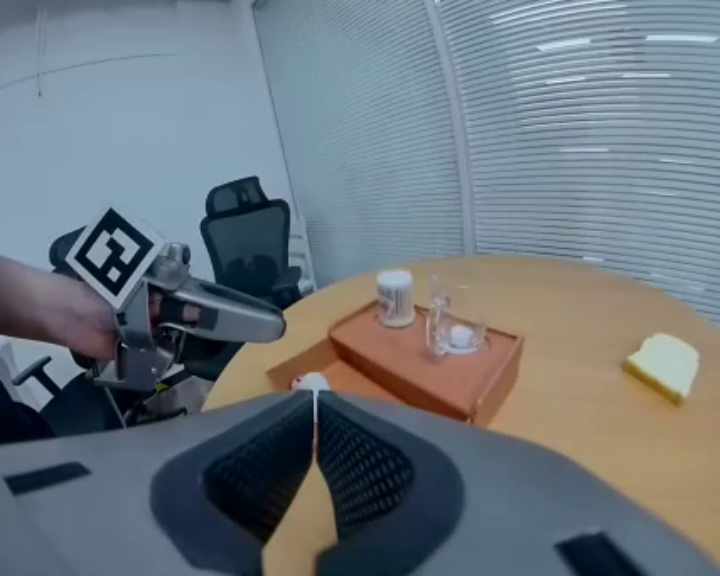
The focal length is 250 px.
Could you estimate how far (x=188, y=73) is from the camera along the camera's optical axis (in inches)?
41.67

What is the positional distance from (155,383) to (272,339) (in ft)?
0.39

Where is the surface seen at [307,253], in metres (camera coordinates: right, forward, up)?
(-0.340, 1.632, 0.226)

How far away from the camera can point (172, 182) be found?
1173 millimetres

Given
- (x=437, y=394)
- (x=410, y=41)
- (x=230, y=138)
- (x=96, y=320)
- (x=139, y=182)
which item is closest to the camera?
(x=96, y=320)

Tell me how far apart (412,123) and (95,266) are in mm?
1054

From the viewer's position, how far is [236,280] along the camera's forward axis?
1264 mm

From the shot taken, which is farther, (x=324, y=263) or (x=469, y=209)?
(x=324, y=263)

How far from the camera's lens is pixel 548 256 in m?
0.77

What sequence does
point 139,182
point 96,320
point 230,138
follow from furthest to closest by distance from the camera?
point 230,138, point 139,182, point 96,320

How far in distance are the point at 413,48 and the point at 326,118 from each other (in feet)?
1.83

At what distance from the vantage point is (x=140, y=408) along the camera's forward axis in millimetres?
1073

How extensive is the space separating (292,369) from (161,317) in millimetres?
235

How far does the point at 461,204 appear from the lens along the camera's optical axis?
0.90m

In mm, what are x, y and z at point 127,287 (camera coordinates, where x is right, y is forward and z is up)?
(-171, 144, -2)

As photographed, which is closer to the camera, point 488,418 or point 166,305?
point 166,305

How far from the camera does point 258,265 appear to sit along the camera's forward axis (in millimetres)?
1246

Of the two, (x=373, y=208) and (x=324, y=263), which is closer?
(x=373, y=208)

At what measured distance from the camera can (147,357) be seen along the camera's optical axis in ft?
0.57

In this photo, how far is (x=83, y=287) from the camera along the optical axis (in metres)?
0.14

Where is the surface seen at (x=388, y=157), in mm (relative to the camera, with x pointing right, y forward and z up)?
(133, 1014, 553)

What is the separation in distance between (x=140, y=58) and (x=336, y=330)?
1.95m

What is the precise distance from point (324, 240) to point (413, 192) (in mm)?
678
